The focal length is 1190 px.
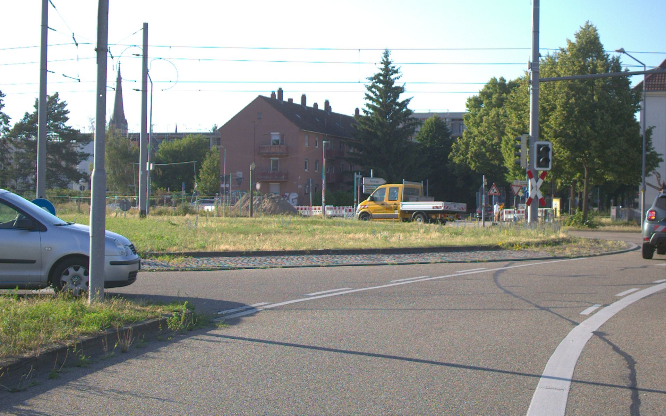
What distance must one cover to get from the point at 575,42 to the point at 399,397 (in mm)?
67311

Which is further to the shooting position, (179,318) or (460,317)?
(460,317)

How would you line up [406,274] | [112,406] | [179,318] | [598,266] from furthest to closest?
[598,266]
[406,274]
[179,318]
[112,406]

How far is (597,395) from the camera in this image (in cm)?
939

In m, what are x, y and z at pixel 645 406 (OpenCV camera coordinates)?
(2.40, 1.53, 9.05)

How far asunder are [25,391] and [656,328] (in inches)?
327

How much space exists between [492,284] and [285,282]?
354 cm

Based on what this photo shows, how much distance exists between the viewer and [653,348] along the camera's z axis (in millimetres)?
12356

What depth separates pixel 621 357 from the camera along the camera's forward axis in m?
11.5

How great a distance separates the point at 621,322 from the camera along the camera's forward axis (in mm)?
14591

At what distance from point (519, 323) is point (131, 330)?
511 centimetres

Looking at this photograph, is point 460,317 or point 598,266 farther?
point 598,266

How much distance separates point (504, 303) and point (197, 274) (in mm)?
5406

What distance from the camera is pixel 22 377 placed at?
8.77 meters

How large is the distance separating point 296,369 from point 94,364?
169 cm

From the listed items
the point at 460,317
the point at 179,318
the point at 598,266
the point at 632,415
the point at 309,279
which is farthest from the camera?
the point at 598,266

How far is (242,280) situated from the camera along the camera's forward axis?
18.8 metres

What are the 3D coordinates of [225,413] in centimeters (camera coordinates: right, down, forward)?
(-70, 140, 798)

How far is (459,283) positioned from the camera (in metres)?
19.5

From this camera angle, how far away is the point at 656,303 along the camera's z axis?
17.2 metres

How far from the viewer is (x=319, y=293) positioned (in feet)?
54.9

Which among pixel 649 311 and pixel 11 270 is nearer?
pixel 11 270

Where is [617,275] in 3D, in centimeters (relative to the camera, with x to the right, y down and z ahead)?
(542, 135, 2250)
